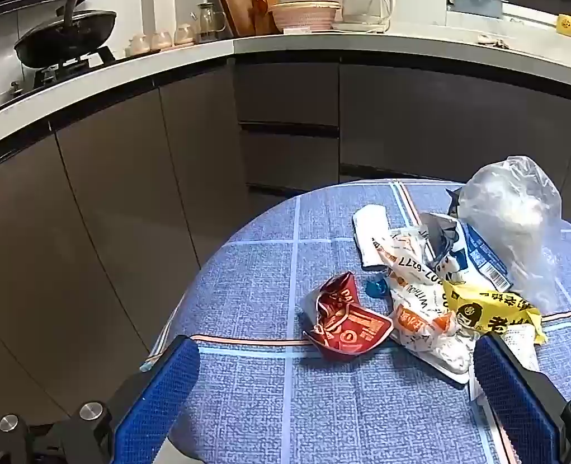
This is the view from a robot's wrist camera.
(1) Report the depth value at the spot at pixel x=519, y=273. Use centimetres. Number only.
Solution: 27.5
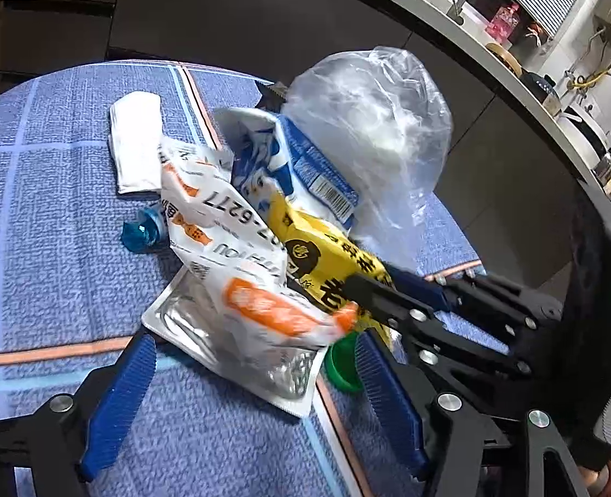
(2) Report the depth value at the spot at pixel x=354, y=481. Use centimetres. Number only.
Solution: 15.4
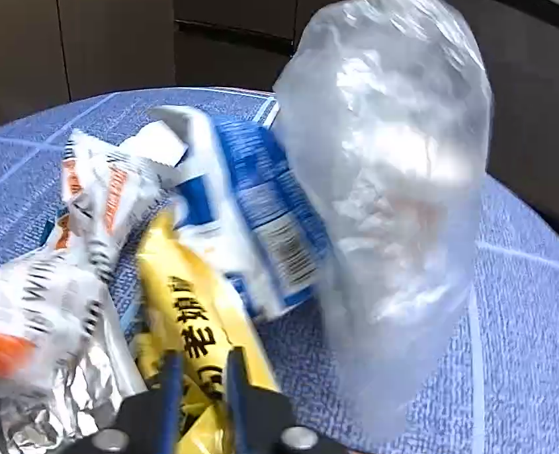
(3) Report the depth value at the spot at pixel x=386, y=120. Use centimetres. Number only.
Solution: 12.2
